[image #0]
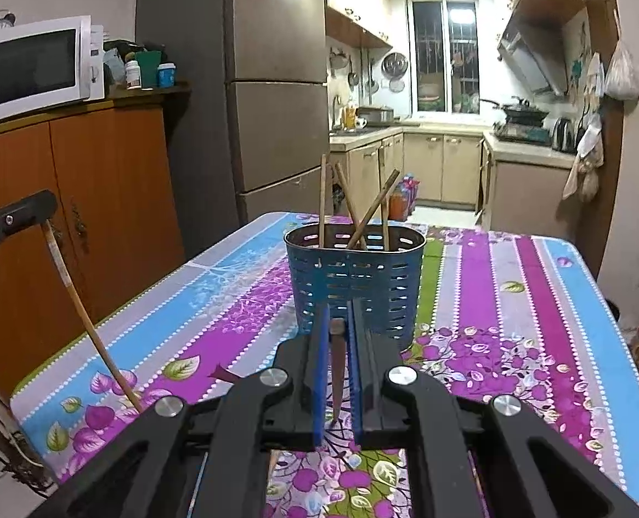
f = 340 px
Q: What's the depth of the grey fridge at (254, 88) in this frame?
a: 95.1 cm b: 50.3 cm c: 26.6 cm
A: a: 95.1 cm
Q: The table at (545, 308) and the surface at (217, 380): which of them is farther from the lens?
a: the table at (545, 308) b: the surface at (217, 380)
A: a: the table at (545, 308)
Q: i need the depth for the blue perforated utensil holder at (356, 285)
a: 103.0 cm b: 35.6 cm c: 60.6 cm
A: b: 35.6 cm
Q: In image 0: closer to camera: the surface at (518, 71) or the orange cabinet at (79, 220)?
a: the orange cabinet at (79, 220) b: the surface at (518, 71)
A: a: the orange cabinet at (79, 220)
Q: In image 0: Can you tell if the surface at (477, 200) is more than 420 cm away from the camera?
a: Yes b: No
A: b: No
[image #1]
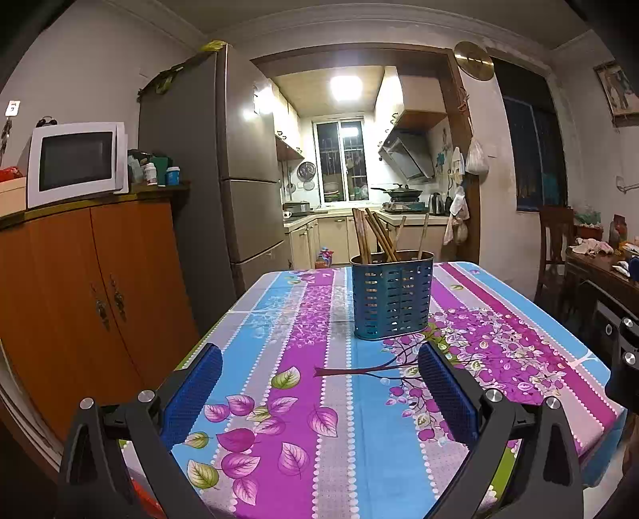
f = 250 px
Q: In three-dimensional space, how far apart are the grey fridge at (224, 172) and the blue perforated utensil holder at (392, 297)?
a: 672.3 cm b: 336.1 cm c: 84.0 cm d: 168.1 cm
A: c: 84.0 cm
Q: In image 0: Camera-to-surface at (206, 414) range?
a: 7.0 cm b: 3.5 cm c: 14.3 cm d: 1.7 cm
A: a: 7.0 cm
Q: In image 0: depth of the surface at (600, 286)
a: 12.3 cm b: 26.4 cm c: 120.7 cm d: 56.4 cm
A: c: 120.7 cm
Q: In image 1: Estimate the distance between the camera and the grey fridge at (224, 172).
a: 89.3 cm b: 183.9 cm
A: a: 89.3 cm
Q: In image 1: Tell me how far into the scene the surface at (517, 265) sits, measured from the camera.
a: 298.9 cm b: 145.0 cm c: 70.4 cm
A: b: 145.0 cm
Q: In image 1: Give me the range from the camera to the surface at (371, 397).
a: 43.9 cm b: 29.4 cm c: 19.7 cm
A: b: 29.4 cm
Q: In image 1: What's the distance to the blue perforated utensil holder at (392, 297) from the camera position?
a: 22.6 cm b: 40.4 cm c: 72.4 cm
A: b: 40.4 cm
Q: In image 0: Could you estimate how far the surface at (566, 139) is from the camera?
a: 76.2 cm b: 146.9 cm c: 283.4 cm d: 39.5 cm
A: b: 146.9 cm
